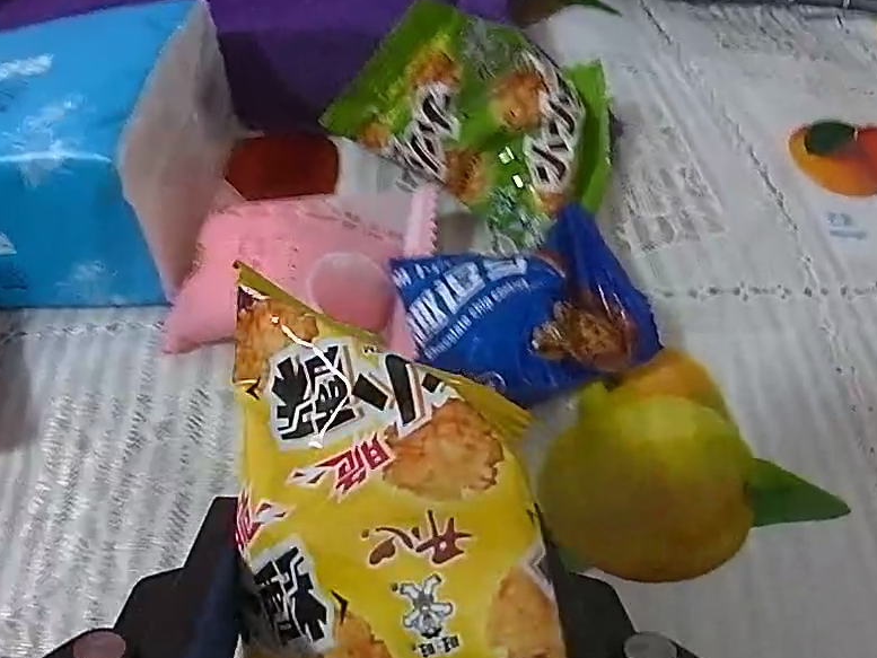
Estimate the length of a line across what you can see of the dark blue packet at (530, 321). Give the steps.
True span ≈ 3.5 cm
Opposite edges: (509, 255), (555, 394)
Span in the image = √((555 − 509)² + (394 − 255)²) = 146 px
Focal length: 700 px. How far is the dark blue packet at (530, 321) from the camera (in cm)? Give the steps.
Depth = focal length × true span / span in the image = 700 × 3.5 / 146 = 16.8 cm
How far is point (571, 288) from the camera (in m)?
0.164
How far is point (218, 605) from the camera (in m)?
0.088
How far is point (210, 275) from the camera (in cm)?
17.8
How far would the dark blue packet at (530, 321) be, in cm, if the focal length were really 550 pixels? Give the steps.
Depth = focal length × true span / span in the image = 550 × 3.5 / 146 = 13.2 cm
